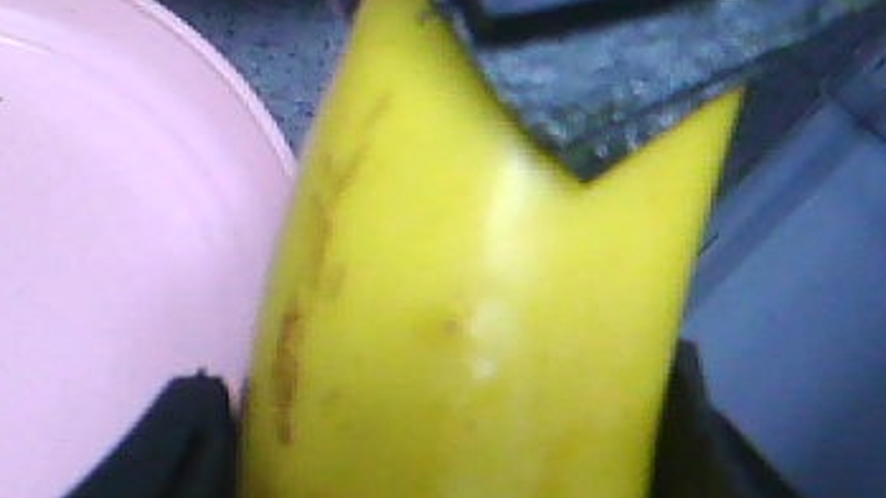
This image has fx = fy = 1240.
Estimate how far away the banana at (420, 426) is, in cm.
11.3
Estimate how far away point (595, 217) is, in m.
0.108
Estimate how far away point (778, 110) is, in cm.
35.8
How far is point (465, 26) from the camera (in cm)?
10.6
